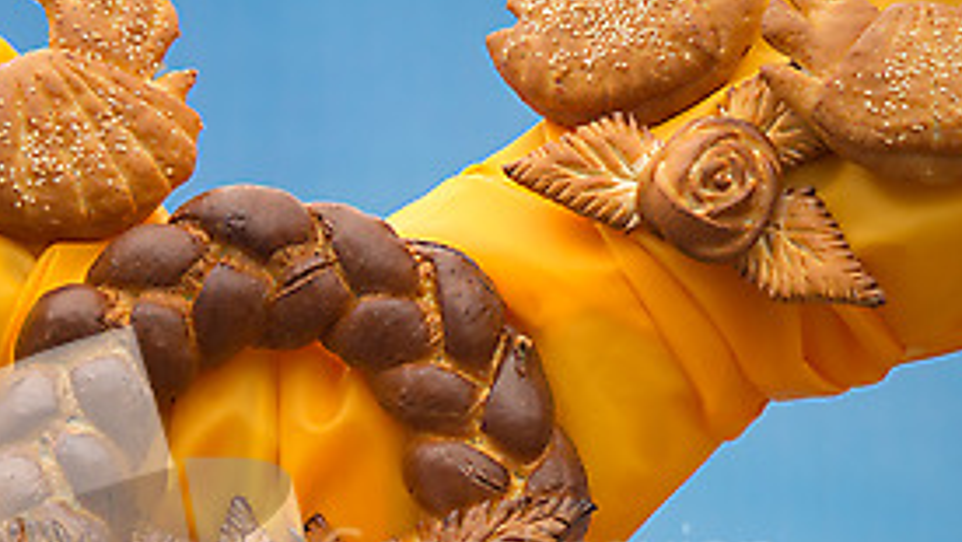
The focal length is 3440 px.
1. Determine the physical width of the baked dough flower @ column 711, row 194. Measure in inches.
3.1 in
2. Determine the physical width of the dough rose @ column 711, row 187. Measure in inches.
2.4 in
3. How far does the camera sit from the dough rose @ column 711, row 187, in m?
1.498 m
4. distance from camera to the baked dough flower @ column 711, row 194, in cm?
149.6 cm
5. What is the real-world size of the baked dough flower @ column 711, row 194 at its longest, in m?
0.160 m
